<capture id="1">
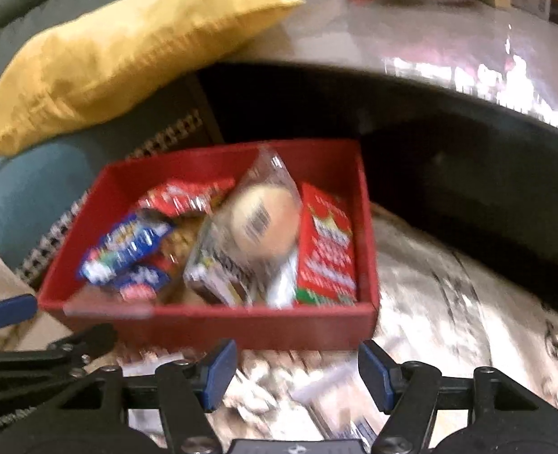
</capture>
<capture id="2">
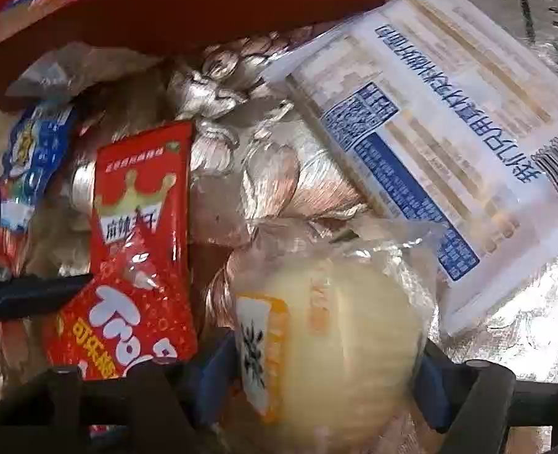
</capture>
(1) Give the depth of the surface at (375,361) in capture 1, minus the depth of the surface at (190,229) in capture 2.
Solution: -4.3 inches
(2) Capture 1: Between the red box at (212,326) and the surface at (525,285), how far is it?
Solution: 11.1 inches
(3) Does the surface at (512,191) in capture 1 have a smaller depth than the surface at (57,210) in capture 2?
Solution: Yes
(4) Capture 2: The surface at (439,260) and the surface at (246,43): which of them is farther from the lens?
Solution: The surface at (246,43)
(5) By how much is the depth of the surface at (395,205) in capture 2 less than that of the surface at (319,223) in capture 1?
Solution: 5.0 inches
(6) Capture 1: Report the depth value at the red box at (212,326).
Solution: 8.7 inches
